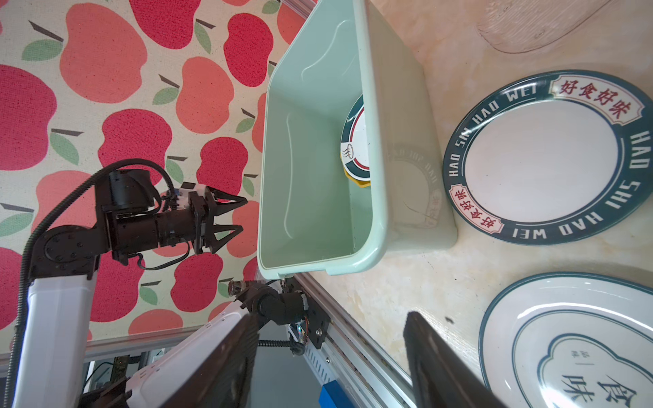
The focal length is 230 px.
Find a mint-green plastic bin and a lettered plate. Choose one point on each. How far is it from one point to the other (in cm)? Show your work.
Mint-green plastic bin: at (330, 224), depth ~ 44.5 cm
Lettered plate: at (547, 169), depth ~ 24.7 cm
Gap across the image ~ 24.9 cm
Depth gap = 44.5 - 24.7 = 19.8 cm
Distance = sqrt(gap across the image**2 + depth gap**2) = sqrt(24.9**2 + 19.8**2) = 31.8 cm
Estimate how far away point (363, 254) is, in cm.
18.7
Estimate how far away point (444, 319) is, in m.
0.308
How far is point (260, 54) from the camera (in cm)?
69.2
